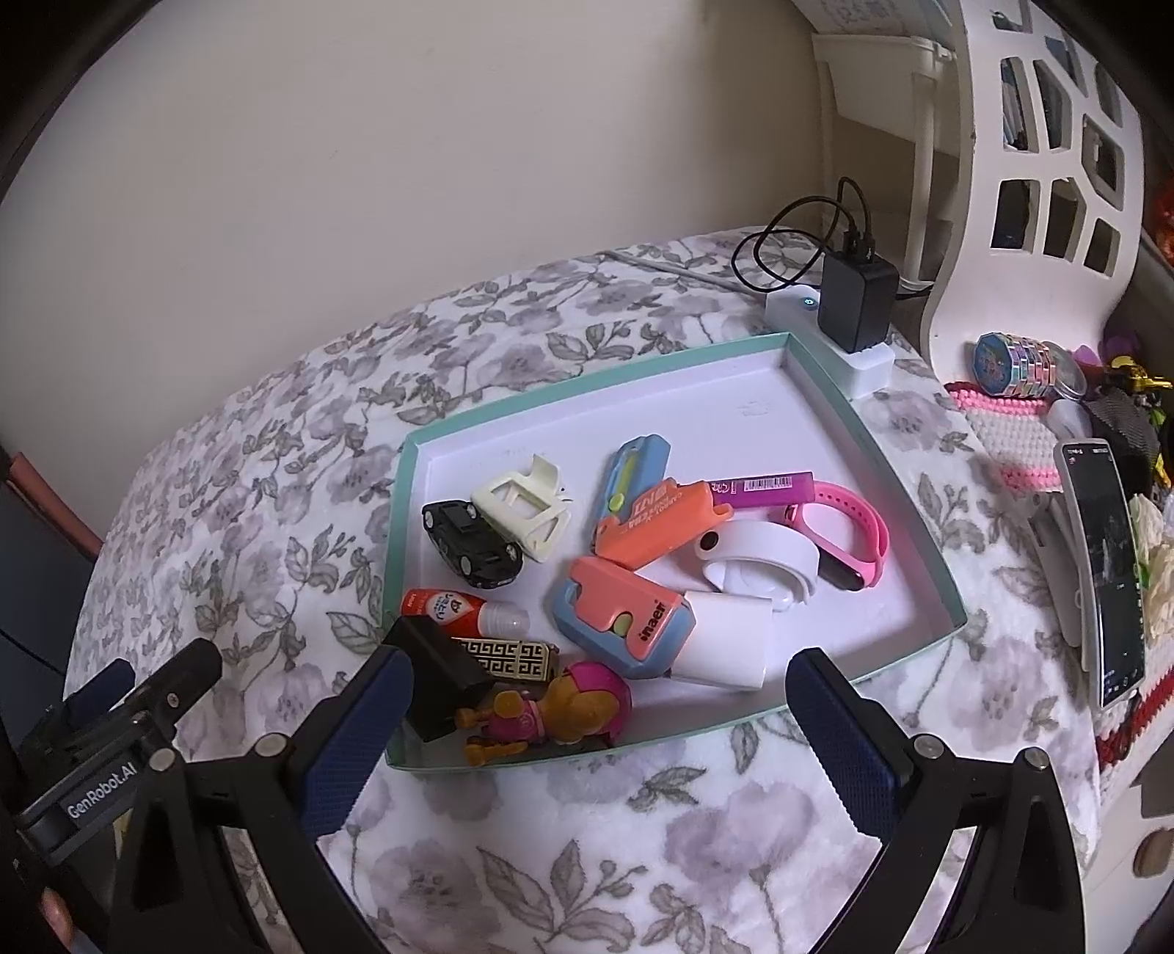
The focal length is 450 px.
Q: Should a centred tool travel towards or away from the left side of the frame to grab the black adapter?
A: away from
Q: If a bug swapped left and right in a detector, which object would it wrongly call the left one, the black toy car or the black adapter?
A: the black adapter
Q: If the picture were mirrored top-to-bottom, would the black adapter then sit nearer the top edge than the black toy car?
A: no
